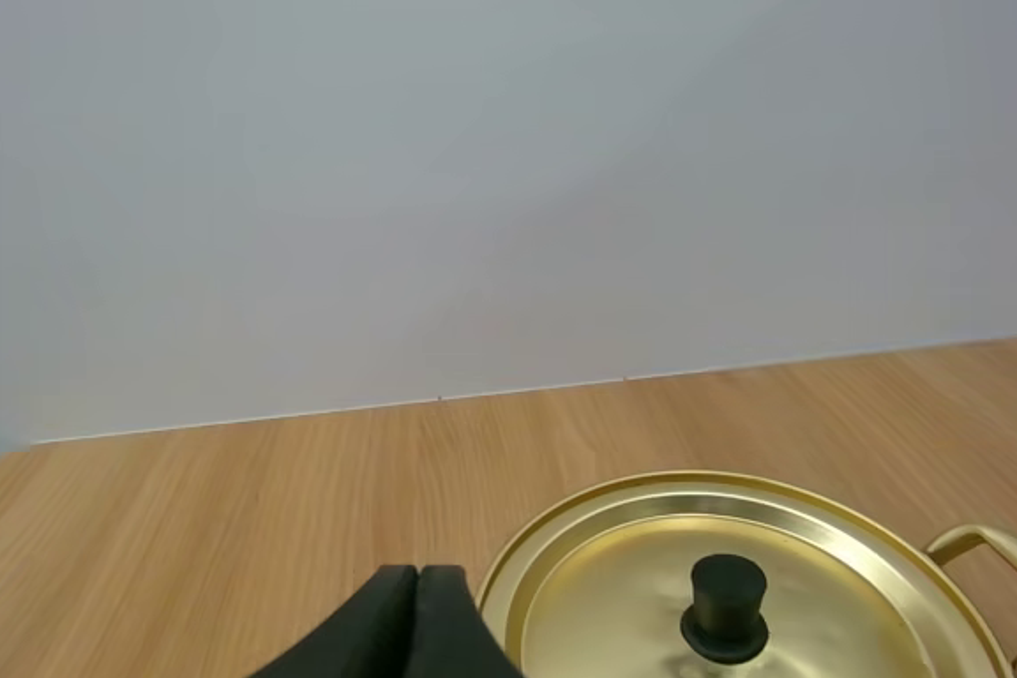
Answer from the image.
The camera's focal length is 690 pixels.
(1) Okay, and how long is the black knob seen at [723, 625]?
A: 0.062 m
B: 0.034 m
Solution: B
